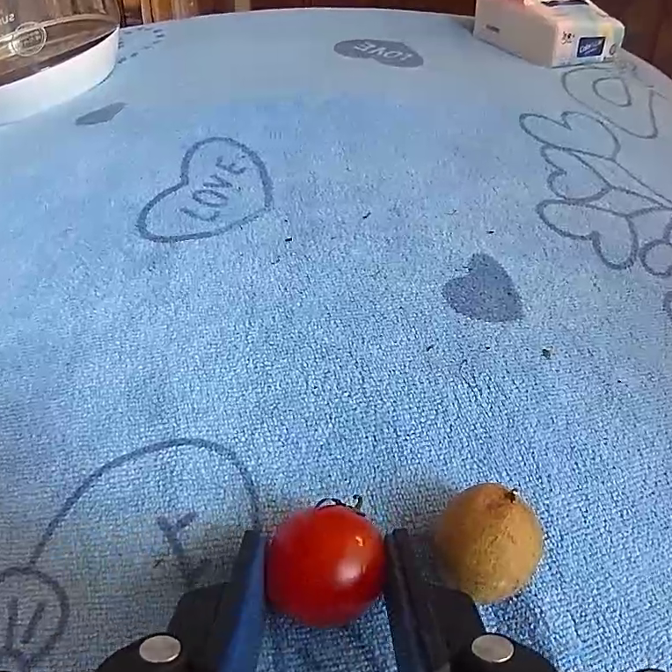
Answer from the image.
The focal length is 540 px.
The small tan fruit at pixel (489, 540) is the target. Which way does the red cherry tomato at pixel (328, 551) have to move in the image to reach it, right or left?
right
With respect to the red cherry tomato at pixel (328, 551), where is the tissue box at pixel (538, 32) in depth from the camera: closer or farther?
farther
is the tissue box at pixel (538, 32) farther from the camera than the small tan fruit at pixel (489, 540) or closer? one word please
farther
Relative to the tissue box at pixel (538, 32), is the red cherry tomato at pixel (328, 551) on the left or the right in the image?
left
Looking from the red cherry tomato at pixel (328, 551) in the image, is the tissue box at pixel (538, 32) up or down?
up
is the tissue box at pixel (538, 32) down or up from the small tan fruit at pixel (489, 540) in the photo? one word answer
up
